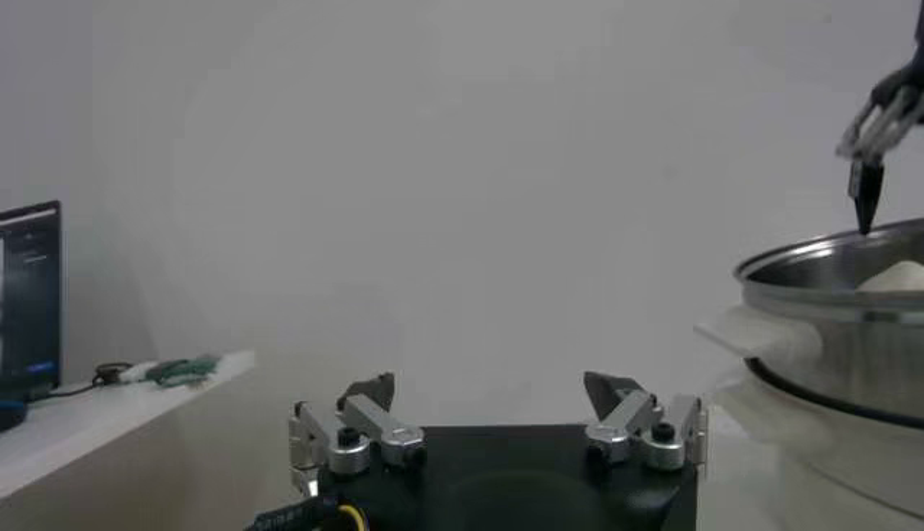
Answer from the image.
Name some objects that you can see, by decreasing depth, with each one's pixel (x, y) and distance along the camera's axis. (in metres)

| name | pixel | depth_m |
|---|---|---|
| black computer monitor | [31, 241] | 0.665 |
| metal steamer pot | [869, 361] | 0.265 |

